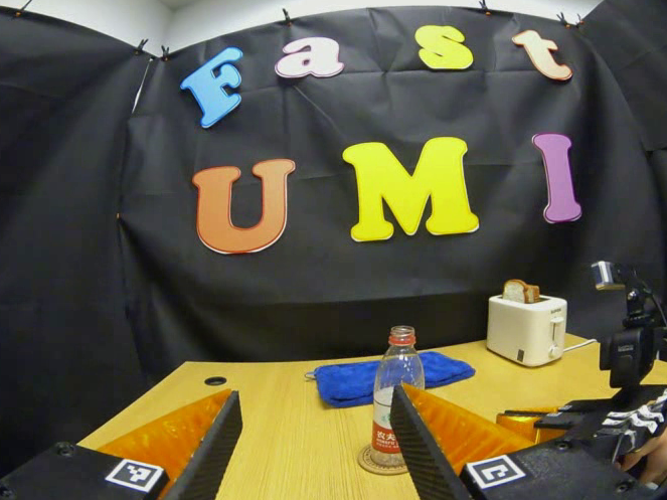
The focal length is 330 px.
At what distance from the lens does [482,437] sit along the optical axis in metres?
0.090

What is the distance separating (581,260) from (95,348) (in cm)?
136.8

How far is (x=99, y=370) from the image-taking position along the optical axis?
624 millimetres

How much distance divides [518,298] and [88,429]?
1.151 m

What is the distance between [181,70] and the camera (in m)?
0.934

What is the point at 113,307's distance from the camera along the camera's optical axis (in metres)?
0.720

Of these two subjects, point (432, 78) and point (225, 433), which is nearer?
point (225, 433)

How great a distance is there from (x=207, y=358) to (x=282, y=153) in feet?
2.224

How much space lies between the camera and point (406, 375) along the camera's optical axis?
307 millimetres

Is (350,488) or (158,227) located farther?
(158,227)

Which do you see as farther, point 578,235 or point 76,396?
point 578,235

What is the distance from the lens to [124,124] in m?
0.830

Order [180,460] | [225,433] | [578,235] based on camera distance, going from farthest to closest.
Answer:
1. [578,235]
2. [225,433]
3. [180,460]

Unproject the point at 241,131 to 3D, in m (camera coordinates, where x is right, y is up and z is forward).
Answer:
(-0.265, 0.399, 0.860)

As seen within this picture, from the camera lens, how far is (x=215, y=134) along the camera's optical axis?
2.851ft

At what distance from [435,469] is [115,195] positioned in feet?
3.339

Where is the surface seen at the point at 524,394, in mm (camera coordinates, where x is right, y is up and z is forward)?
(342, -285, 441)

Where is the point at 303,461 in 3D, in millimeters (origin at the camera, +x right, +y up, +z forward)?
(-37, -315, 336)

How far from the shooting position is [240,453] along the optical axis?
1.150ft

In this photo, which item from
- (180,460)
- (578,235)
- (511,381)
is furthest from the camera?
(578,235)

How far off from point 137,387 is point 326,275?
0.669 meters

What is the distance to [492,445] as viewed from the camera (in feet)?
0.271

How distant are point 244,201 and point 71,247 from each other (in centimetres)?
49.5
